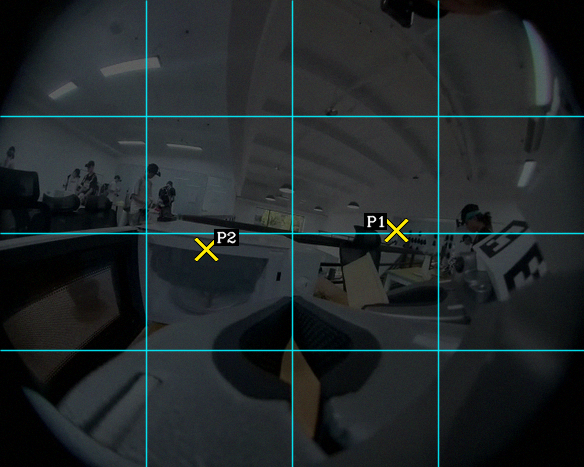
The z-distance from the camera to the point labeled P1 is five hundred fifty-four centimetres.
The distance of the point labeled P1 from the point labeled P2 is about seven hundred thirty-eight centimetres.
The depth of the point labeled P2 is twenty-six centimetres.
